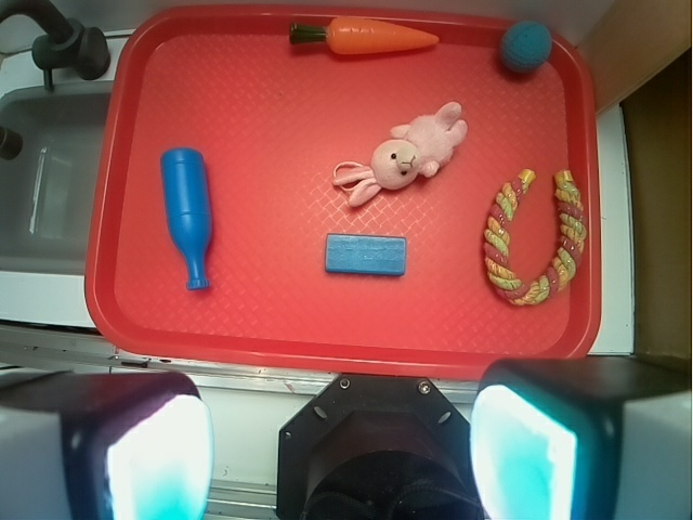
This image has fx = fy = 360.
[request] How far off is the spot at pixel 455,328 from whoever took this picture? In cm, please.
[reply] around 29.0 centimetres
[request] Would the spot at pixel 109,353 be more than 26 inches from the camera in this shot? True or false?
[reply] false
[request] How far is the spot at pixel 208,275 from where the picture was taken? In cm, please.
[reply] around 29.6 centimetres
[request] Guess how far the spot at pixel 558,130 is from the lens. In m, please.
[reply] around 0.303 metres
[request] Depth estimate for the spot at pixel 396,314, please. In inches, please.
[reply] around 11.5 inches
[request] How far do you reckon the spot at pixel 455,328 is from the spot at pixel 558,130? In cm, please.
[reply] around 19.9 centimetres
